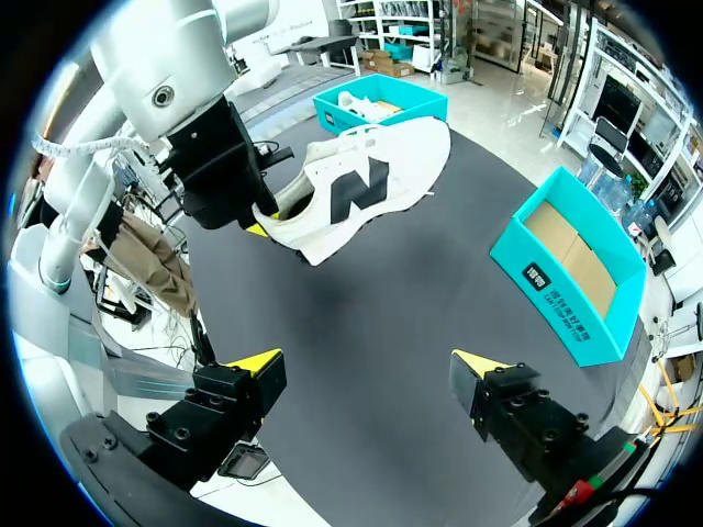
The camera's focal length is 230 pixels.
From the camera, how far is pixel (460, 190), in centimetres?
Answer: 55
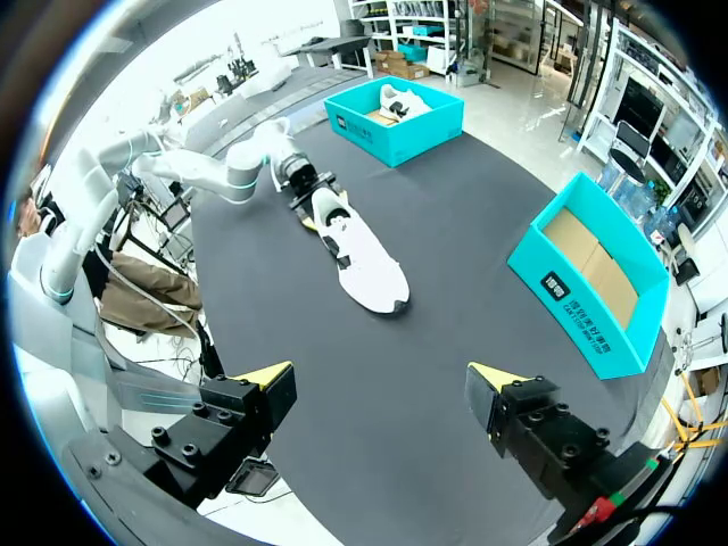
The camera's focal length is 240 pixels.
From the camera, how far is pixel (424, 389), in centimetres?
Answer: 39
